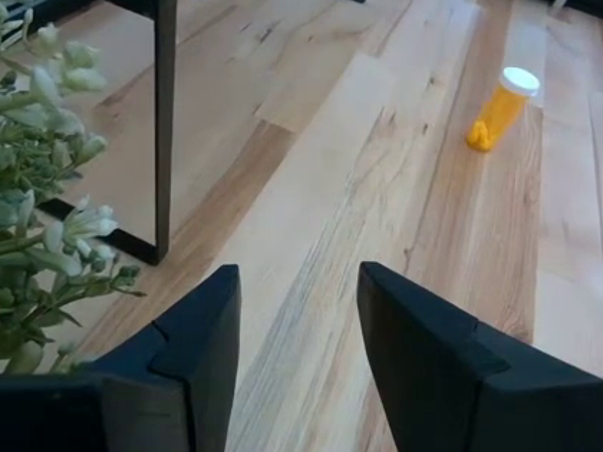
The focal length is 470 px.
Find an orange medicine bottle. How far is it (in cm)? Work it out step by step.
Pixel: (520, 85)
Edge pixels: (481, 149), (526, 70)
Apparent size = sqrt((526 - 481)**2 + (149 - 70)**2) = 91 px
Real size ~ 6.4 cm
Depth = focal length * real size / apparent size = 470 * 6.4 / 91 = 33.1 cm
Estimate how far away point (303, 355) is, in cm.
22.7
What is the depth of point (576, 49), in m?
0.527
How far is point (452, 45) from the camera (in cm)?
47.8
